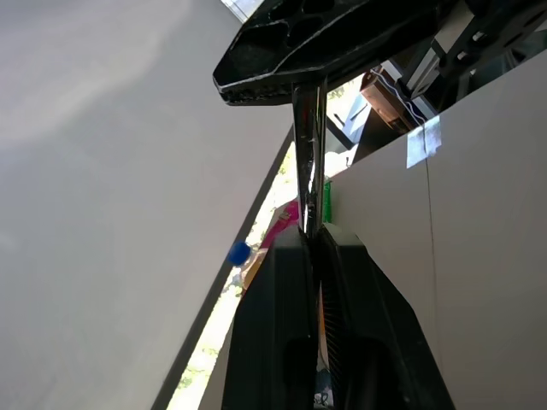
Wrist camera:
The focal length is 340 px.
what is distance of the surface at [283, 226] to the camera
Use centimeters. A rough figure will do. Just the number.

64

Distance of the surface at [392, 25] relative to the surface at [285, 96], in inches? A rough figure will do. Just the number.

1

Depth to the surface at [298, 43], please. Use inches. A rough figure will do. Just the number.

3

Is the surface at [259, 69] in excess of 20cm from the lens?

No.

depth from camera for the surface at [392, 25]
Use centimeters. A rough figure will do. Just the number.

7

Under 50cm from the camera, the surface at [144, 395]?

No.

